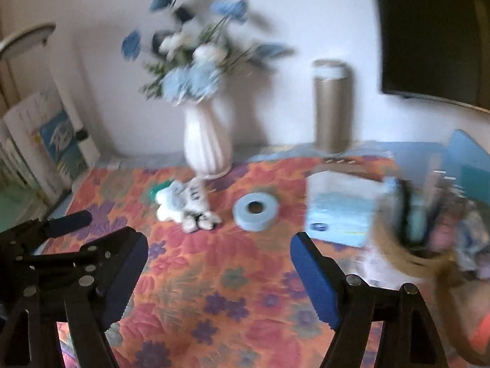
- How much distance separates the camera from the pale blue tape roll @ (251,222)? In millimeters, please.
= 308
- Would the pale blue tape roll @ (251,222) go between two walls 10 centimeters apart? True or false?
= true
